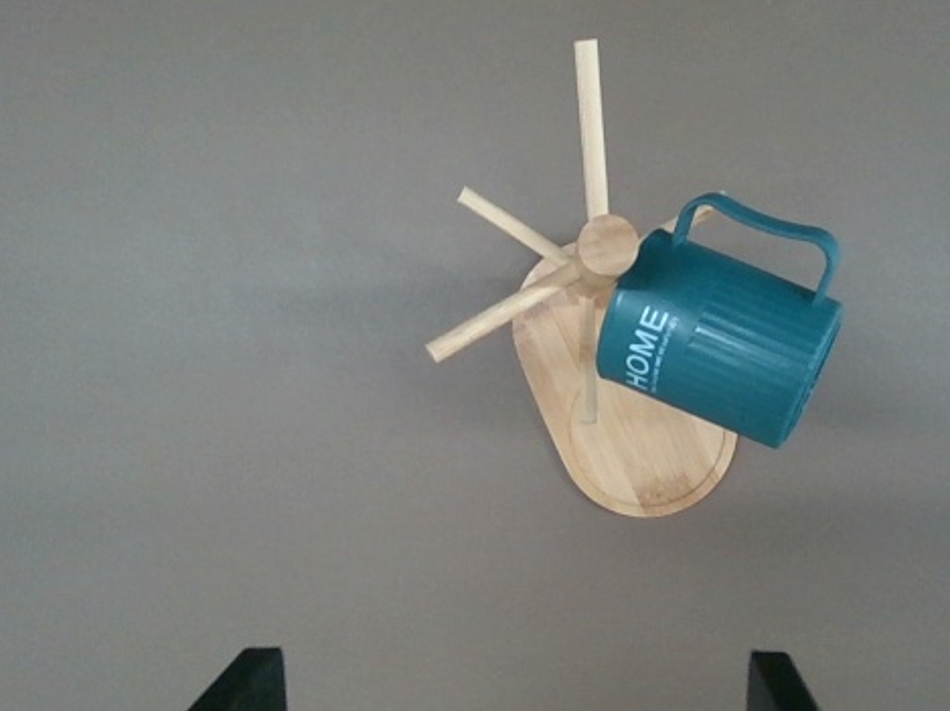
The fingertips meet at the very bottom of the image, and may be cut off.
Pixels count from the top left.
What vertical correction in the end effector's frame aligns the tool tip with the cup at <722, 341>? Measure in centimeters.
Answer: 7.2 centimeters up.
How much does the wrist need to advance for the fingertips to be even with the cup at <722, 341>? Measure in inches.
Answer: 7.7 inches.
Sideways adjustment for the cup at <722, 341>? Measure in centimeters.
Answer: 8.0 centimeters to the right.
